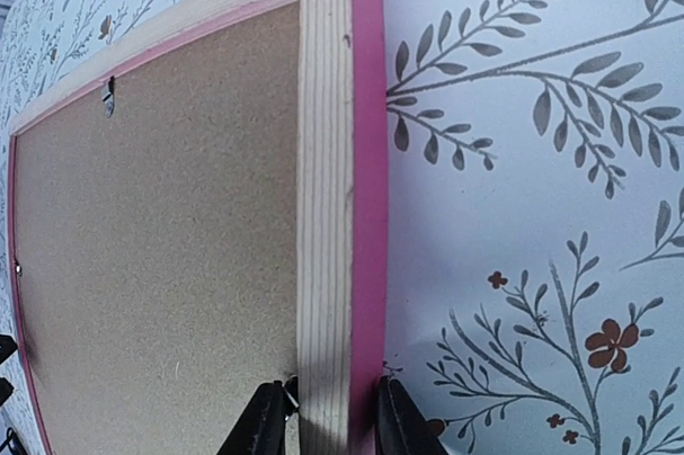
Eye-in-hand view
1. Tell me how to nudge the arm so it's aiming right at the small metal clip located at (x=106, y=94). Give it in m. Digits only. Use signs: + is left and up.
(0.109, 0.066)
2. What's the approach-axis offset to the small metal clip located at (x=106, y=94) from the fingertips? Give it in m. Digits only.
0.109
